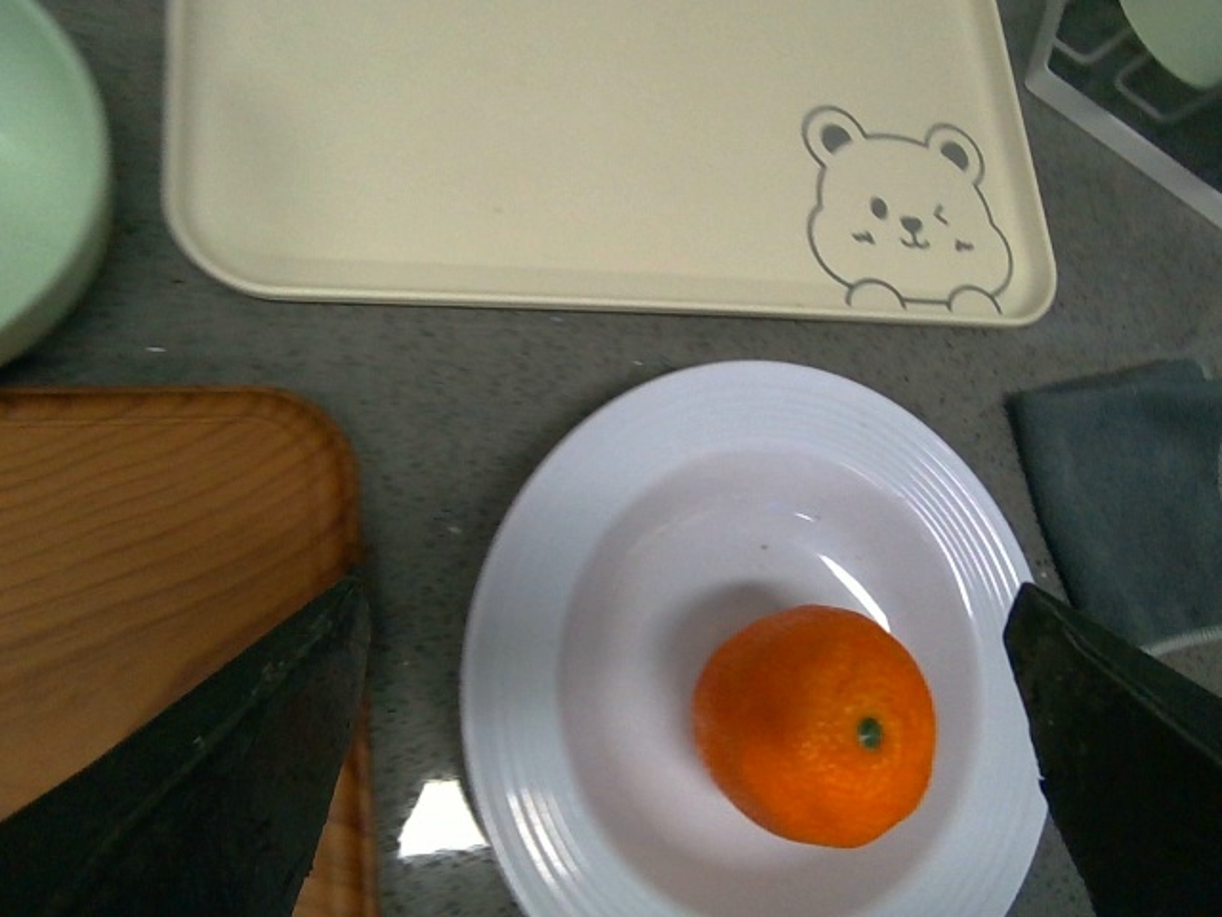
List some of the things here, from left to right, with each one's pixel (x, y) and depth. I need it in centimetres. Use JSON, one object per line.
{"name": "brown wooden tray", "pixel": [147, 537], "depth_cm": 22.6}
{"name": "white plate", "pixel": [695, 505], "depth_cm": 27.7}
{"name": "cream bear tray", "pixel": [768, 157], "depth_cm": 34.6}
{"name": "orange tangerine", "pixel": [816, 723], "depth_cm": 20.9}
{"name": "dish rack", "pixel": [1089, 63], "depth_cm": 41.3}
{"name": "dark gray cloth", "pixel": [1123, 470], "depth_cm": 34.8}

